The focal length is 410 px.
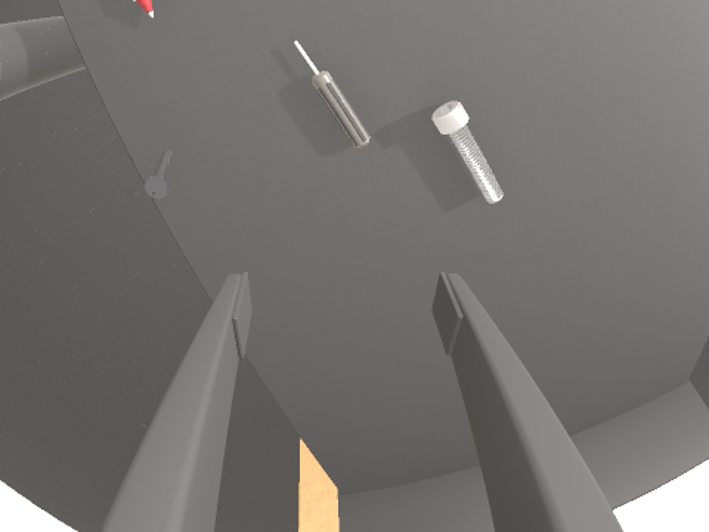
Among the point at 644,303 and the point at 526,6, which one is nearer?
the point at 526,6

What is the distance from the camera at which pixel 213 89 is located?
0.331m

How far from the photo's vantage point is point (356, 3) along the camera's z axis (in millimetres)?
301

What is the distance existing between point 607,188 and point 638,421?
0.620 metres

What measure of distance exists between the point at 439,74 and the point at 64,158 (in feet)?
4.576

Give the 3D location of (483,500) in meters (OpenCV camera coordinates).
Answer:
(0.273, 0.471, 0.710)

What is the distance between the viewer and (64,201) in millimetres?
1253

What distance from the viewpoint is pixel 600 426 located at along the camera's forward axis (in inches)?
29.43

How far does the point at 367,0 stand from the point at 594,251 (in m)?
0.408

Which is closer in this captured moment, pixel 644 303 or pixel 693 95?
pixel 693 95

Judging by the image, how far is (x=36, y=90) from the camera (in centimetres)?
100.3

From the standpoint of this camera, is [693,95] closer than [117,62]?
No

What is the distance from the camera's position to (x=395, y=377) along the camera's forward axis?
572 mm

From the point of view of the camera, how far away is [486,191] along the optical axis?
15.39 inches

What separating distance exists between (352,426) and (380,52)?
1.795ft

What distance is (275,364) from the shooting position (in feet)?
1.758

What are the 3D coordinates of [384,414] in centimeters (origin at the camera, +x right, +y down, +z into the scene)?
(5.2, 23.7, 62.4)
